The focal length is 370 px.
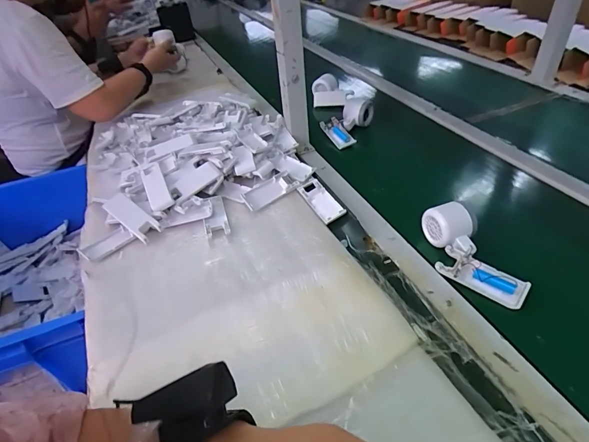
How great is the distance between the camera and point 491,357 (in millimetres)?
400

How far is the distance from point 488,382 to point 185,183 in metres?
0.520

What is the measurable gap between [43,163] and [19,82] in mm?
203

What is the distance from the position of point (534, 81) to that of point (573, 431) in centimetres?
91.3

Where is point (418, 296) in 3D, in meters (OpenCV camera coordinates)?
(0.158, 0.097, 0.470)

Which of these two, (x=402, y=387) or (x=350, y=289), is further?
(x=350, y=289)

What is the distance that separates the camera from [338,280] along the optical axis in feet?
1.583

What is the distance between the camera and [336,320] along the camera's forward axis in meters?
0.437

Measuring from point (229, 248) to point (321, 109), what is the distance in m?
0.520

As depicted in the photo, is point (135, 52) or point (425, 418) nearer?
point (425, 418)

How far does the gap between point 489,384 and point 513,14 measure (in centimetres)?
138.8

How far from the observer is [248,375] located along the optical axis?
0.392 metres

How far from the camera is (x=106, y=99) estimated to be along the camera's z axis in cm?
94.4

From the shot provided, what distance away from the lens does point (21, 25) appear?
82.5cm

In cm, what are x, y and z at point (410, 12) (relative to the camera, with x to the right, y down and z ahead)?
(47.0, -84.7, 149.3)

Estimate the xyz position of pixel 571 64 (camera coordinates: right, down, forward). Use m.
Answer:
(0.743, -0.419, 0.988)

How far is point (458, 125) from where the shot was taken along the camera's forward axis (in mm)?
875

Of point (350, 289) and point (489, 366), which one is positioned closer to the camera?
point (489, 366)

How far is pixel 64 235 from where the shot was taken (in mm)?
938

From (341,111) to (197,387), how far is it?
76.4cm

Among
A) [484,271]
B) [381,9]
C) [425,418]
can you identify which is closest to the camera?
[425,418]

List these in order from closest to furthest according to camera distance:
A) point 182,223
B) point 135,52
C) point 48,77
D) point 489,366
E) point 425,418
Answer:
point 425,418
point 489,366
point 182,223
point 48,77
point 135,52

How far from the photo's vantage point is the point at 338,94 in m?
0.946
